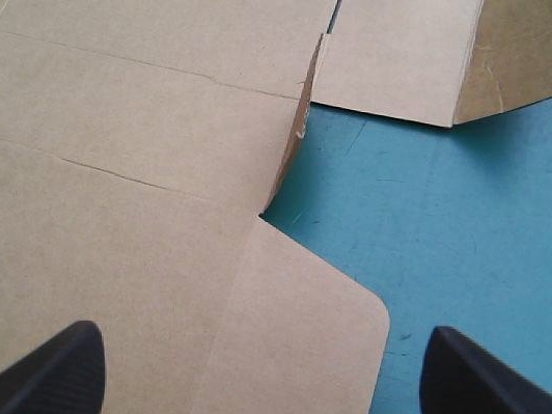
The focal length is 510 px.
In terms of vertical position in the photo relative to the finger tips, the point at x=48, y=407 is further down.
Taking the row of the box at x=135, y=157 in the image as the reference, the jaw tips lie below it.
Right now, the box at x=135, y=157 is 28.1 cm from the gripper tips.
